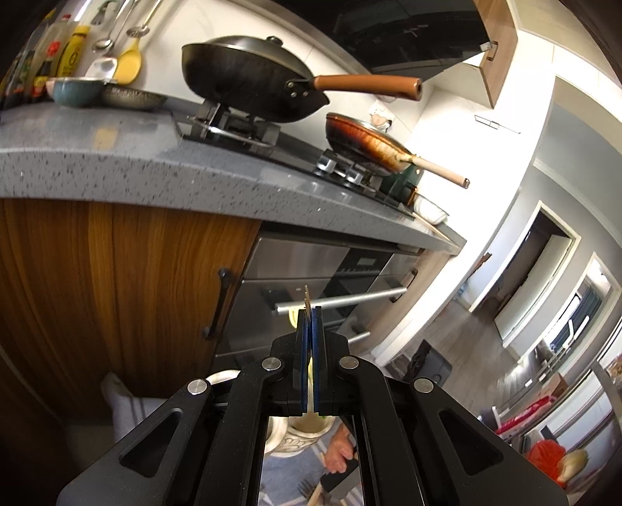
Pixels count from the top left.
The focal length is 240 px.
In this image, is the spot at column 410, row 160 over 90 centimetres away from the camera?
Nope
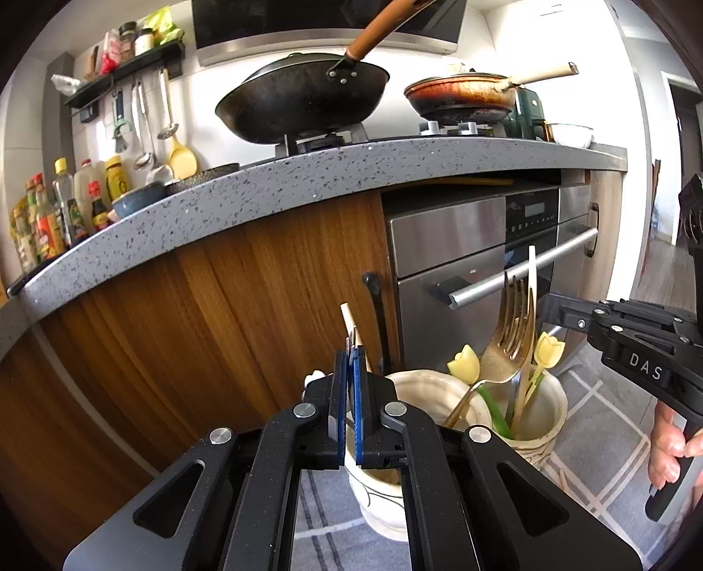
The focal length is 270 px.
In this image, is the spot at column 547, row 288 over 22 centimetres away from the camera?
Yep
